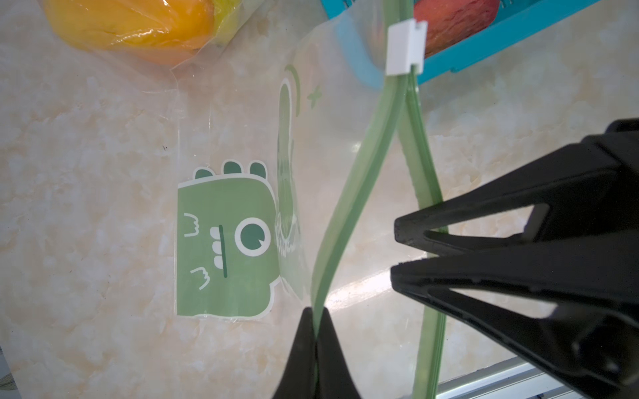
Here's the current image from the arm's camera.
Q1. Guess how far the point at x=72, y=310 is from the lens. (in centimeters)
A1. 28.6 cm.

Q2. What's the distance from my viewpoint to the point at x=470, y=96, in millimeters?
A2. 253 mm.

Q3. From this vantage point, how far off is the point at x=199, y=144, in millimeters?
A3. 268 mm.

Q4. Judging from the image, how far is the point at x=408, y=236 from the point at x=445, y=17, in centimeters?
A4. 20.1 cm.

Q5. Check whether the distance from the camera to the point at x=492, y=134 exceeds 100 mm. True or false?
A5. True.

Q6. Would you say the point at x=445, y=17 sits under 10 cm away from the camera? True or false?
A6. False.

